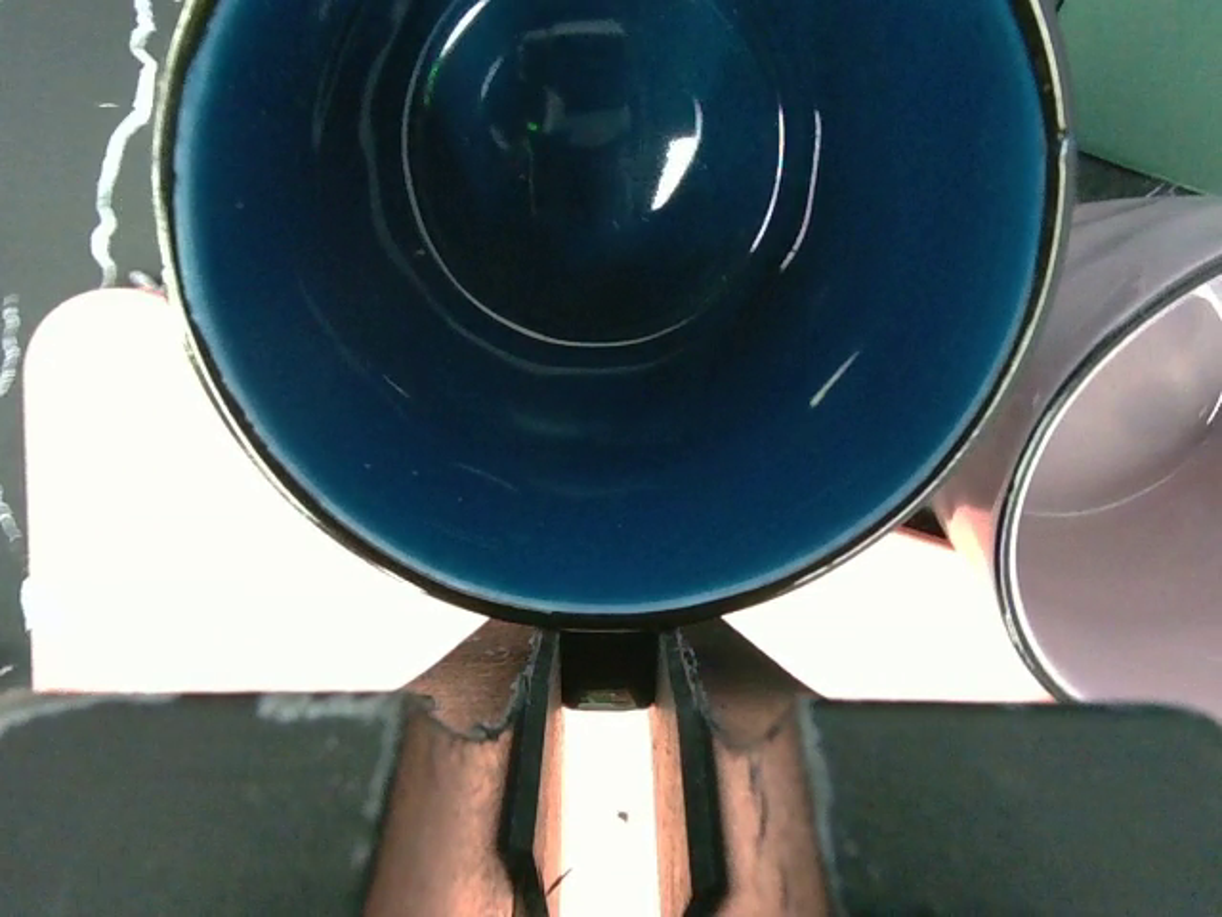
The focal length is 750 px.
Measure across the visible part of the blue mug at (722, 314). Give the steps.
True size: about 9.0 cm
Opposite edges: (186, 314), (1039, 314)
Size in pixels = 1039 - 186 = 853 px
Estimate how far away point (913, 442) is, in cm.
8.9
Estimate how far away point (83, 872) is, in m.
0.03
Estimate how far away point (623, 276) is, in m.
0.15
